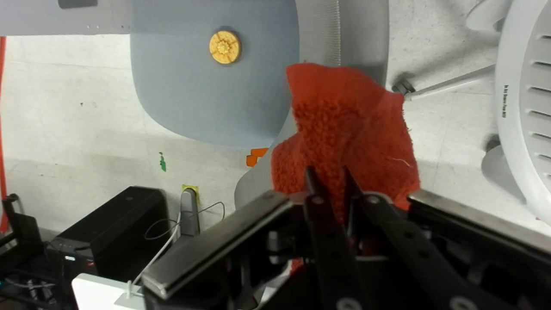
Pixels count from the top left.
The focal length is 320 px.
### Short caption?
Gripper holding a red cloth

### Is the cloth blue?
No, the cloth is red-orange.

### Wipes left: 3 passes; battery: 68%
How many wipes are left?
There are 3 passes left.

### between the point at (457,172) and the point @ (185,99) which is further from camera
point at (457,172)

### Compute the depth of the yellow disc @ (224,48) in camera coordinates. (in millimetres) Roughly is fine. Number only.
712

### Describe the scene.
A dark robotic gripper holds a fuzzy red-orange cloth above a pale, scuffed floor. Behind it is a smooth grey-blue surface with a round yellow object on it. A white slotted object is at the right, and a black boxy item with cables nearby is at the lower left.

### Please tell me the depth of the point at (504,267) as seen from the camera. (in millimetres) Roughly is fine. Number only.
99

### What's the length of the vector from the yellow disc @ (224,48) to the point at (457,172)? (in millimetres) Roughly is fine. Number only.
917

